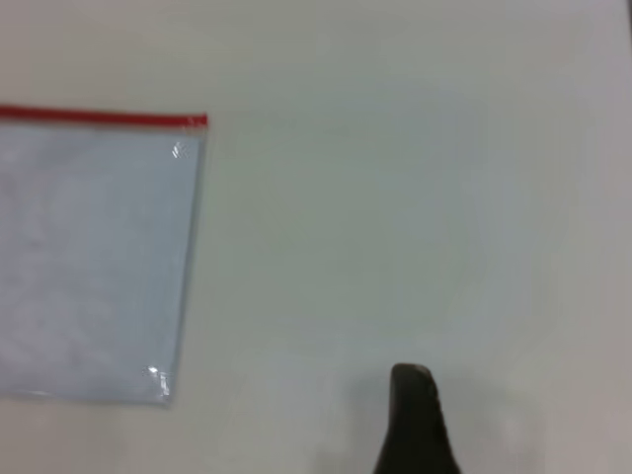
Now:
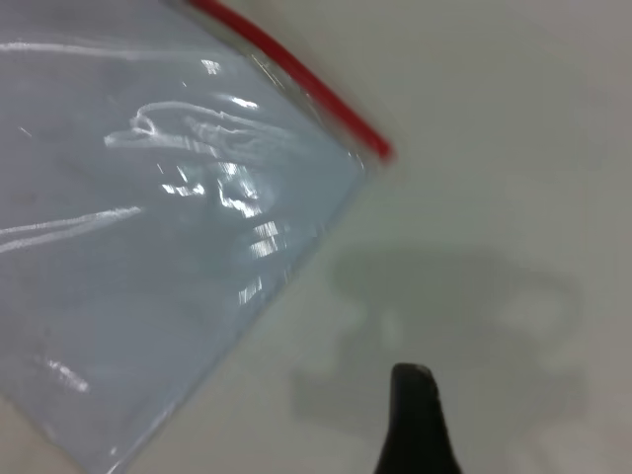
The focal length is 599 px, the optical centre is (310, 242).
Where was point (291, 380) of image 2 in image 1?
[211, 324]
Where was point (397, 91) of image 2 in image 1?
[213, 122]
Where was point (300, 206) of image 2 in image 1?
[177, 214]
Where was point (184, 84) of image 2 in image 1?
[73, 168]
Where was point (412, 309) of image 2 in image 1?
[273, 249]
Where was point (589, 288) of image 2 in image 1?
[377, 194]
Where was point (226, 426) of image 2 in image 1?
[178, 371]
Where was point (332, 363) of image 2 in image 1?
[234, 303]
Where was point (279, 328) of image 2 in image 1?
[191, 295]
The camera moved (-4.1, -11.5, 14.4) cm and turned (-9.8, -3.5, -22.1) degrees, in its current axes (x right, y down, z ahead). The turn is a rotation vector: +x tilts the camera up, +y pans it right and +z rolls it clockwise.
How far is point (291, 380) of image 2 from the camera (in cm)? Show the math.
In image 1: (211, 324)
Lens distortion: small
Without the rotation = (211, 324) rotated by (9.8, 3.5, 22.1) degrees = (244, 188)
Parallax in y = 188 - 380 = -192 px
Pixels from centre = 188 - 242 = -54 px
Depth = (focal length × move down - pixels from centre × move ahead) / parallax = (599 × (-11.5) - (-54) × 14.4) / (-192) = (-6888.5 - (-777.6)) / (-192) = -6110.9 / (-192) = 31.8 cm
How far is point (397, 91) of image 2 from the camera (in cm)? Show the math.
In image 1: (213, 122)
Lens distortion: small
Without the rotation = (213, 122) rotated by (9.8, 3.5, 22.1) degrees = (320, -9)
Parallax in y = -9 - 91 = -100 px
Pixels from centre = -9 - 242 = -251 px
Depth = (focal length × move down - pixels from centre × move ahead) / parallax = (599 × (-11.5) - (-251) × 14.4) / (-100) = (-6888.5 - (-3614.4)) / (-100) = -3274.1 / (-100) = 32.7 cm
